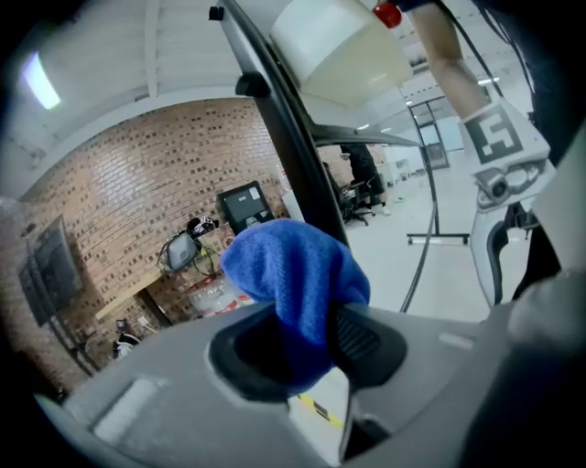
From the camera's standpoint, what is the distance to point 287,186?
1.555 meters

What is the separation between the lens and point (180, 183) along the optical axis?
1071 millimetres

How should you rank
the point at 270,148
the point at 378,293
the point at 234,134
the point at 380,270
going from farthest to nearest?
the point at 270,148 → the point at 234,134 → the point at 380,270 → the point at 378,293

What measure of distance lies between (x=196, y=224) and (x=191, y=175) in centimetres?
55.7

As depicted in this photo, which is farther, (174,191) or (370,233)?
(370,233)

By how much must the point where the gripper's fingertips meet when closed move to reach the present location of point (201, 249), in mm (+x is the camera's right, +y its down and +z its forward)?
(-726, 56, 779)

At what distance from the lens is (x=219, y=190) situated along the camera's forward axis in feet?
4.276

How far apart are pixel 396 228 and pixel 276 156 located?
1.811 meters

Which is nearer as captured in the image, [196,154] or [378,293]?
[378,293]

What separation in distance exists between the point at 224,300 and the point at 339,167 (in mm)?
2812

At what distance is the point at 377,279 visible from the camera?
934 millimetres

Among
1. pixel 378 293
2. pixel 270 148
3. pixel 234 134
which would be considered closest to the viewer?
pixel 378 293

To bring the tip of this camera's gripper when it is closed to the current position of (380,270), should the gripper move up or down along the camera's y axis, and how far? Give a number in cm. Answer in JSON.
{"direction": "down", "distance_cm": 22.9}

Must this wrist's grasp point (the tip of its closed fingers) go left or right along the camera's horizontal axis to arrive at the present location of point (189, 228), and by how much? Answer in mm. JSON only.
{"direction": "left", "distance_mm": 968}

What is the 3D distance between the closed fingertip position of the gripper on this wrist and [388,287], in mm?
972

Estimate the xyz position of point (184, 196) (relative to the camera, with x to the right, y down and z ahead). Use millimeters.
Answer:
(-1129, -384, 1100)

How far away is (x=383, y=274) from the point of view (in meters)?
0.949

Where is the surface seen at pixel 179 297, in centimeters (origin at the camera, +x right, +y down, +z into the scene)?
(-118.0, 61.0, 103.0)

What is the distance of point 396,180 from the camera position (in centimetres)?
377.5

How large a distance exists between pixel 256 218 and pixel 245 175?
0.686 metres

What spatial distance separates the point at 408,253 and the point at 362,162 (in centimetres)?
138.6

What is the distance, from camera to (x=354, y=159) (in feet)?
5.835

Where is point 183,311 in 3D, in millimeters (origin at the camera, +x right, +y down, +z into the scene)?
(-1164, 764, 1041)

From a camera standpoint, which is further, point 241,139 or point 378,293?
point 241,139

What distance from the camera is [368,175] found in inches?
69.87

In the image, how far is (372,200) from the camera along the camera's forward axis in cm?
201.8

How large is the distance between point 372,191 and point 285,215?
4.367ft
